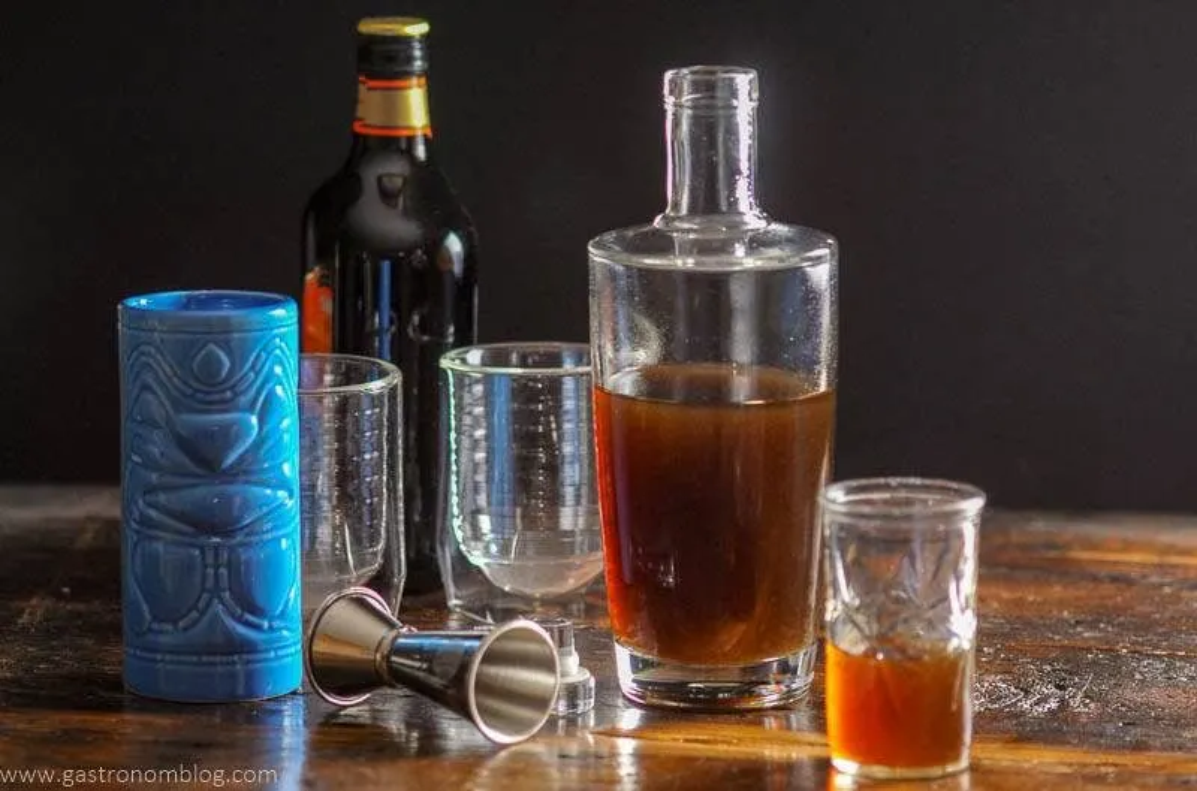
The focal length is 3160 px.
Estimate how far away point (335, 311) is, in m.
1.354
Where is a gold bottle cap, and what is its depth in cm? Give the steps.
Position in the image: (394, 26)
Edges: (358, 26), (428, 27)
Size in the image = sqrt((428 - 358)^2 + (27 - 26)^2) = 70 px
Actual size ≈ 3.0 cm
Depth = focal length * actual size / size in the image = 3160 * 3.0 / 70 = 135.4 cm
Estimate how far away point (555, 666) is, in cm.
118.5
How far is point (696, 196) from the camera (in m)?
1.228
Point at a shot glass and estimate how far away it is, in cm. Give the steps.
Position in the image: (901, 624)
Edges: (898, 776), (901, 480)
Size in the image = sqrt((901 - 898)^2 + (776 - 480)^2) = 296 px
Actual size ≈ 10.6 cm
Depth = focal length * actual size / size in the image = 3160 * 10.6 / 296 = 113.2 cm
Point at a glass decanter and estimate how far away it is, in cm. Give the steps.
Position in the image: (711, 416)
Edges: (706, 66), (715, 703)
Size in the image = sqrt((715 - 706)^2 + (703 - 66)^2) = 637 px
Actual size ≈ 24.3 cm
Depth = focal length * actual size / size in the image = 3160 * 24.3 / 637 = 120.5 cm
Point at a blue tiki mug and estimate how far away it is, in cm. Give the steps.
Position in the image: (211, 495)
Edges: (208, 292), (214, 699)
Size in the image = sqrt((214 - 208)^2 + (699 - 292)^2) = 407 px
Actual size ≈ 15.5 cm
Depth = focal length * actual size / size in the image = 3160 * 15.5 / 407 = 120.3 cm
